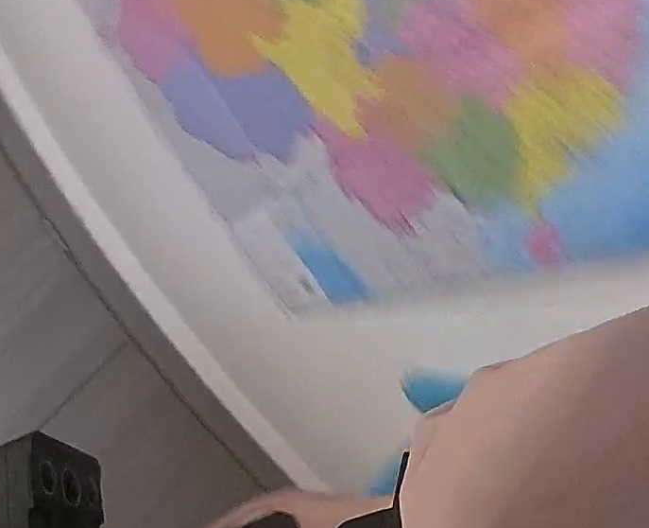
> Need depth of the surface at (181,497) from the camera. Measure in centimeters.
Roughly 136.2 cm from the viewpoint.
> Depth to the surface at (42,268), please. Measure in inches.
52.7 in.
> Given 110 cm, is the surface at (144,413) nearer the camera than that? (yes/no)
no
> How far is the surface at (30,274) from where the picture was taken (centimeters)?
It's 132.7 cm away.
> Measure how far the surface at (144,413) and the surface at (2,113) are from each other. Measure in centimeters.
About 85.2 cm.
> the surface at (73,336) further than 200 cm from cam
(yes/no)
no
